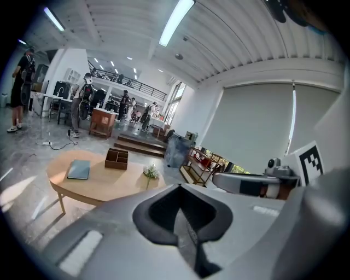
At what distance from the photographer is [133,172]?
0.665 metres

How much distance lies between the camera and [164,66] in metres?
2.016

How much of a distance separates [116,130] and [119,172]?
7.912 feet

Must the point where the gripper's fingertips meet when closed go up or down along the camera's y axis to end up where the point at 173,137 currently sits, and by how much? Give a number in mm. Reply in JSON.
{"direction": "up", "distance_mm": 176}

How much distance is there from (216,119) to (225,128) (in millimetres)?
399

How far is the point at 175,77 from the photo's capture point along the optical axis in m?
2.329

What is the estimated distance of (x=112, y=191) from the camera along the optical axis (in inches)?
15.40

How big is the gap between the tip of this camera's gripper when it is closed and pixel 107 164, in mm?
734

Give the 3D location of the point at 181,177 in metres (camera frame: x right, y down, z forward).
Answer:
(0.098, 0.762, 1.701)

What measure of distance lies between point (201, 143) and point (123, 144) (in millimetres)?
2019

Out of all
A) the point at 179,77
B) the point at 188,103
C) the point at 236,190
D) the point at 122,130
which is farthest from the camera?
the point at 188,103

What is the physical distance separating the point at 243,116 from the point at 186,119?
1827mm

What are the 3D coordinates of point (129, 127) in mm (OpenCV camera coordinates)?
(-2041, -623, 3197)

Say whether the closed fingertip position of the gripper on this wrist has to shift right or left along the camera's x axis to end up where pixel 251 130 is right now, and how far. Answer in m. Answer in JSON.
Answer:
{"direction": "right", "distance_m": 1.314}

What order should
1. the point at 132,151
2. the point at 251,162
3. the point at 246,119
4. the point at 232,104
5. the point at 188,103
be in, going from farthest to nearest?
the point at 188,103 > the point at 132,151 > the point at 232,104 > the point at 246,119 > the point at 251,162

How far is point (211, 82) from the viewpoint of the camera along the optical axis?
1.998 meters

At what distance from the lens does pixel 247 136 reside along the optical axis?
122.1 cm

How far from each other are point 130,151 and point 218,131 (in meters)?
2.185

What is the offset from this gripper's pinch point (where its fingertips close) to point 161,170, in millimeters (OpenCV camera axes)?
(-350, 539, 1560)

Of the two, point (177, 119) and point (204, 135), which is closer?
point (204, 135)

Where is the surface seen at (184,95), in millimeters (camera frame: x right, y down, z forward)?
(308, -2128, 3483)

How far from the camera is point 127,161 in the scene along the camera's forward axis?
0.649 meters

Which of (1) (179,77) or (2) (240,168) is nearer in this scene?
(2) (240,168)

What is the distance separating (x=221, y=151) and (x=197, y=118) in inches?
46.16

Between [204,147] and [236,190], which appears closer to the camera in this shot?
[236,190]

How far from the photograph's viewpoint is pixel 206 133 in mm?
2052

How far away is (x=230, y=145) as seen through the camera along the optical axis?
1.476m
